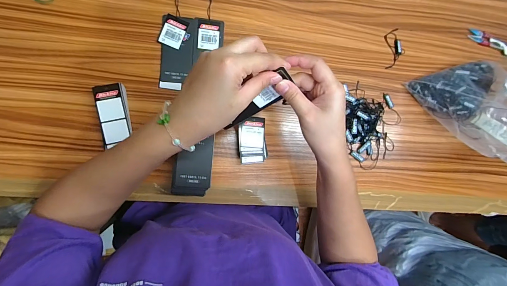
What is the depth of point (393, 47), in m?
0.476
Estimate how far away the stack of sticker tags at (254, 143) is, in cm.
42.2
